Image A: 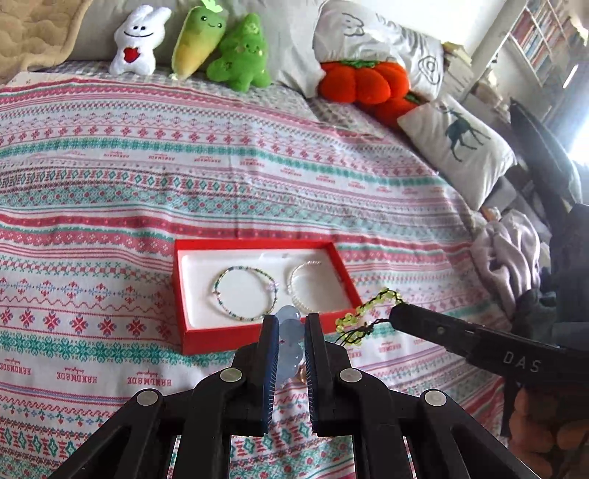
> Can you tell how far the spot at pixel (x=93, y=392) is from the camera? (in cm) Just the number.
15.5
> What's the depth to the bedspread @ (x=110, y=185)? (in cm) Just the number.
26.5
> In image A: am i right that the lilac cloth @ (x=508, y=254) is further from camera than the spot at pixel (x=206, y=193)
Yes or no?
Yes.
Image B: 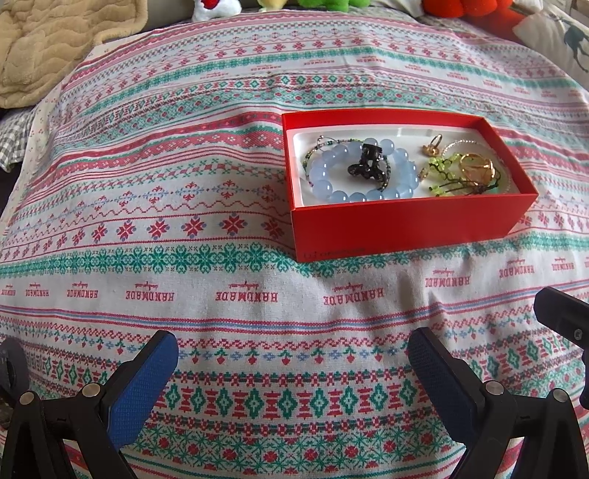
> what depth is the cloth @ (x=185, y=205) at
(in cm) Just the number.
18.7
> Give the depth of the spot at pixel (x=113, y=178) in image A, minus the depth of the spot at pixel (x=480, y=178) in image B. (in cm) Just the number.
11.4
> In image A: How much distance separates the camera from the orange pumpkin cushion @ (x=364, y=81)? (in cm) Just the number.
68.8
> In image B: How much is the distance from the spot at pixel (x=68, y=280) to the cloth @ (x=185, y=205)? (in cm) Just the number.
12.5
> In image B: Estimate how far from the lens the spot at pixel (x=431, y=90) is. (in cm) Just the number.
27.3
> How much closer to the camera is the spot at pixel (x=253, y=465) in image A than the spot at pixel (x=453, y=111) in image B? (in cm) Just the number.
6.7
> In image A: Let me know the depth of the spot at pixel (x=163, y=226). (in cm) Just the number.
28.1
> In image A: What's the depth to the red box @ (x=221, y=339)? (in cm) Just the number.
21.2
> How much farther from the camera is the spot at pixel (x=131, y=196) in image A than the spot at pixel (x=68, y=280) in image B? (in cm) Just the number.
10.5
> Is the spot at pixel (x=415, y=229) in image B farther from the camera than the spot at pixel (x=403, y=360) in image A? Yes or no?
No.
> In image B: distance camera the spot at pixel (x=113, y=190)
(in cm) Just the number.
19.6
